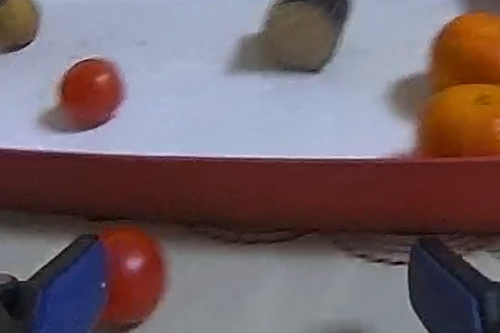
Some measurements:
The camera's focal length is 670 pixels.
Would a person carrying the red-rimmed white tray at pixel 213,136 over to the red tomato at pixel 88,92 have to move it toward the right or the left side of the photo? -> left
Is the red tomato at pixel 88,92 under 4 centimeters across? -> yes
